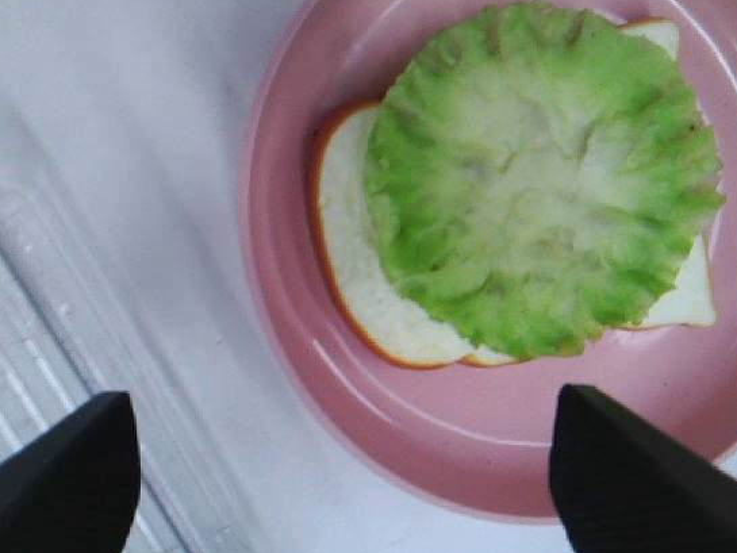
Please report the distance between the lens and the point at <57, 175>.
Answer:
About 0.219 metres.
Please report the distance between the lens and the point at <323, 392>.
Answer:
About 0.224 metres.
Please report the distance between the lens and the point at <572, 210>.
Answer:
About 0.224 metres.
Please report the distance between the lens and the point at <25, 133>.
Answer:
About 0.215 metres.
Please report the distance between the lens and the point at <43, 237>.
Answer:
About 0.220 metres.
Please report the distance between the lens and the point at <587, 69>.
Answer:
About 0.216 metres.
